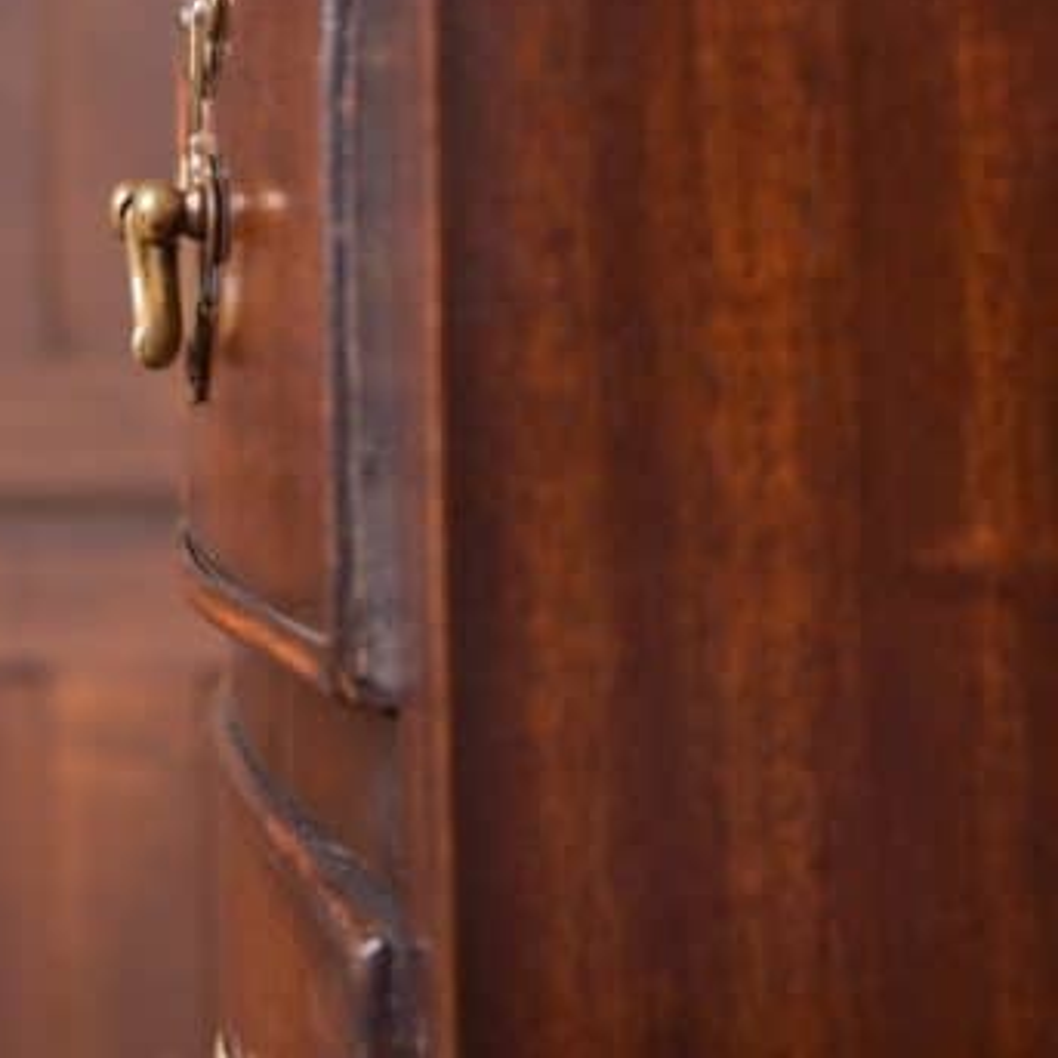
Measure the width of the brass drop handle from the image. ~15 millimetres
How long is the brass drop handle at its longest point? ~37 millimetres
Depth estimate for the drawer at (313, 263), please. ~703 millimetres
